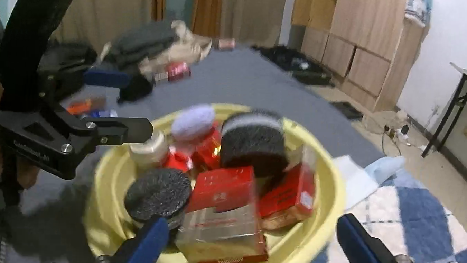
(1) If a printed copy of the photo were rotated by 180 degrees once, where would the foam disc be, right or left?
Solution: Right.
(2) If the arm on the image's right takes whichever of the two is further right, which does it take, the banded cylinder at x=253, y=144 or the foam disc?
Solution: The banded cylinder.
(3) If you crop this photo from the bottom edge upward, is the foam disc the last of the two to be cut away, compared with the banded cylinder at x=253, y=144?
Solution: No.
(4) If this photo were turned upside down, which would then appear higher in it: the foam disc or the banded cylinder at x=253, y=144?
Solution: The foam disc.
